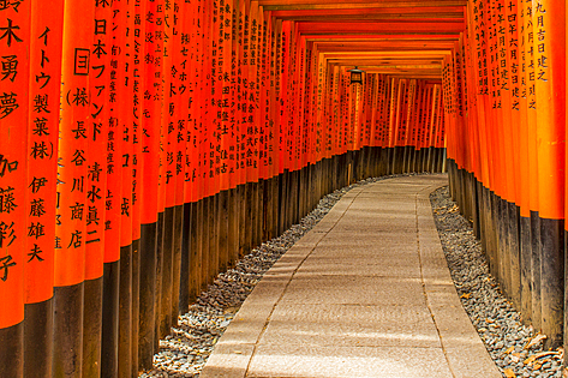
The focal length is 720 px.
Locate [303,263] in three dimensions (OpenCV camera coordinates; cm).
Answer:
(27, 97, 965)

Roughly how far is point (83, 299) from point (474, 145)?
8326 millimetres

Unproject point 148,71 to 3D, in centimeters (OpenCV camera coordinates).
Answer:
(-104, -91, 554)

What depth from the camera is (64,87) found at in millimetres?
3956

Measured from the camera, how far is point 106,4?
4.17m

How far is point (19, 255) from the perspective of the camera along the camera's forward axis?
338 cm

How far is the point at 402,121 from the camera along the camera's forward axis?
27.9 metres

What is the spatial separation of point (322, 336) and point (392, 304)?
4.40ft

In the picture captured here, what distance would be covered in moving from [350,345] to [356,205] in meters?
10.9

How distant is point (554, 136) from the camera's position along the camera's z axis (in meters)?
5.76

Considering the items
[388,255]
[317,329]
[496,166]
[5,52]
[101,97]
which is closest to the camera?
[5,52]

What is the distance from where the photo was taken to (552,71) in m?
5.61

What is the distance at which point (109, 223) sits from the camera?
458 cm

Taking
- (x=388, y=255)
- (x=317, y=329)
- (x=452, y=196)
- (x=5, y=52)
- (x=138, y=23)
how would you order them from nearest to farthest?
(x=5, y=52)
(x=138, y=23)
(x=317, y=329)
(x=388, y=255)
(x=452, y=196)

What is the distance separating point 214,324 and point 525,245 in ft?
10.2

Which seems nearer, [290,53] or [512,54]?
[512,54]

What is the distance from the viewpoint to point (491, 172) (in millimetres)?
9050

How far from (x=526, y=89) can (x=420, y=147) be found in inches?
925

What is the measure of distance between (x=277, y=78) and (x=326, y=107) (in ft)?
20.2

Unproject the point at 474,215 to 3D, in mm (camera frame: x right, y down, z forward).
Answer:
(3192, 433, 11845)

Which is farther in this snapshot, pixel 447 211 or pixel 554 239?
pixel 447 211

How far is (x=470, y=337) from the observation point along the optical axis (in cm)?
606

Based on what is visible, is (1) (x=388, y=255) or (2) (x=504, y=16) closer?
(2) (x=504, y=16)
